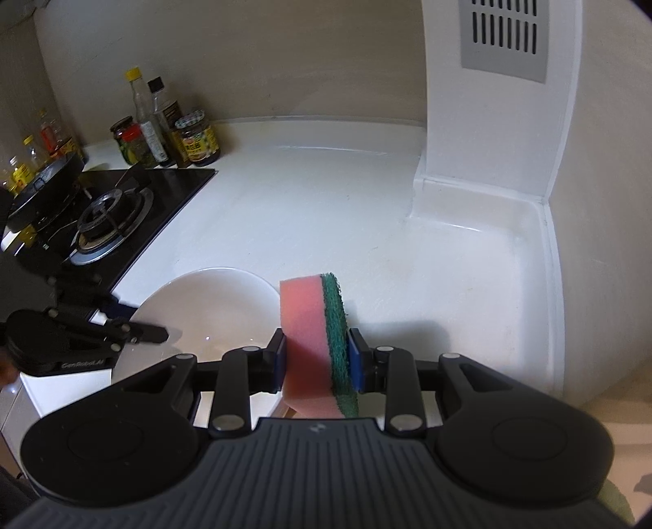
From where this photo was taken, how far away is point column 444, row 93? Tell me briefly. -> The depth is 0.226 m.
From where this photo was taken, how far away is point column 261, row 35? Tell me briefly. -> The depth is 0.361 m.
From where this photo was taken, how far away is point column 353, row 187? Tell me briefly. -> The depth is 0.402 m.
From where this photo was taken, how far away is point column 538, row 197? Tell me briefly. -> The depth is 0.251 m.
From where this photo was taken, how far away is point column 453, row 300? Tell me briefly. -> The depth is 0.272 m.
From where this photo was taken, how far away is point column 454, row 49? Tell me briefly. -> The depth is 0.189 m.
